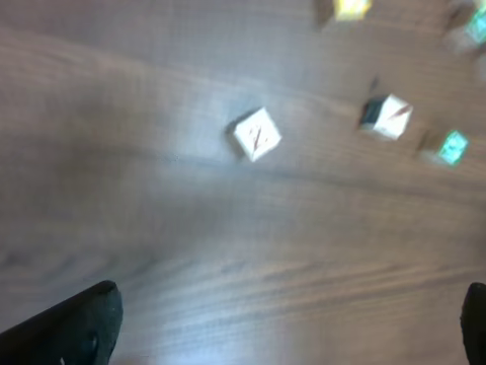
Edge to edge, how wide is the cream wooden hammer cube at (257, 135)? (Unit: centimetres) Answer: ~3.3 centimetres
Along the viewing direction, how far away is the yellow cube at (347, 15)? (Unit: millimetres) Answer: ~294 millimetres
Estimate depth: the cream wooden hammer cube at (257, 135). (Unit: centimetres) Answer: ~27.2 centimetres
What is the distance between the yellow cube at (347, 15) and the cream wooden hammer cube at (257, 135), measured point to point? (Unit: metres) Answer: ~0.138 metres
